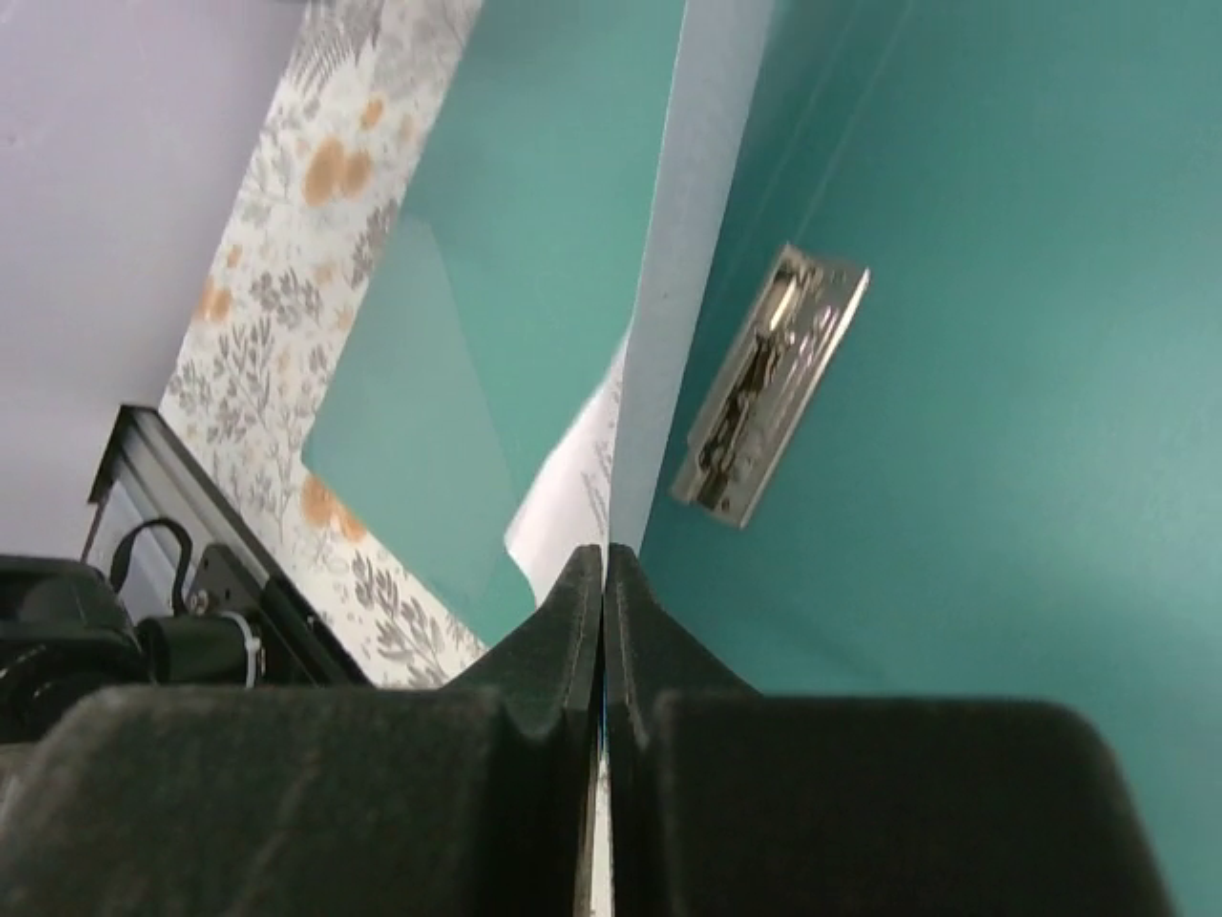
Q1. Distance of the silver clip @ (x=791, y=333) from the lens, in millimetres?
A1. Approx. 267 millimetres

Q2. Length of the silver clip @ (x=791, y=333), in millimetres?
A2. Approx. 98 millimetres

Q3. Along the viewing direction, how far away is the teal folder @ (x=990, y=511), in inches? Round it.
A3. Approx. 9 inches

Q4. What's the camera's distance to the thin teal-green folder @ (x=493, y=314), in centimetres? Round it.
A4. Approx. 37 centimetres

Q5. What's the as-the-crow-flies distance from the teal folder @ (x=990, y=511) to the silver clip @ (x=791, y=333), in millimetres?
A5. Approx. 90 millimetres

